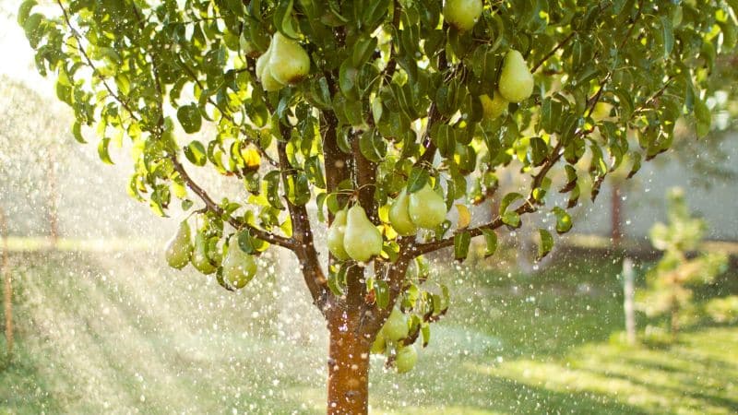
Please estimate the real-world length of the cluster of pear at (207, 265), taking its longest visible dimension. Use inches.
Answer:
roughly 6.4 in
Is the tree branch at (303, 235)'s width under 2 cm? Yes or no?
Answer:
no
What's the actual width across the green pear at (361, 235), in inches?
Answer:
roughly 2.2 in
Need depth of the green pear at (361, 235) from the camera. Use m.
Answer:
roughly 2.071 m
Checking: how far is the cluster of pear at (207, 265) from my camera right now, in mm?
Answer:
roughly 2357 mm
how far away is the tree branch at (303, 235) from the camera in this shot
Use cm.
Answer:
roughly 238.6 cm
